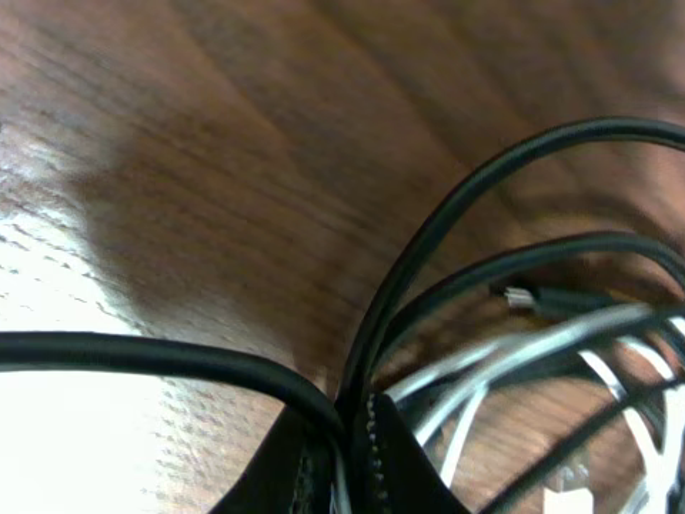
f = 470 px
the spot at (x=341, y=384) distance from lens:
3.9 in
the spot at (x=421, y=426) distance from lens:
4.4 in
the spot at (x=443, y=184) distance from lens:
3.6 in
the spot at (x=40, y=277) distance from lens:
3.1 in
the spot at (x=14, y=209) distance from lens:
2.9 in
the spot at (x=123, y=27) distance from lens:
2.6 in
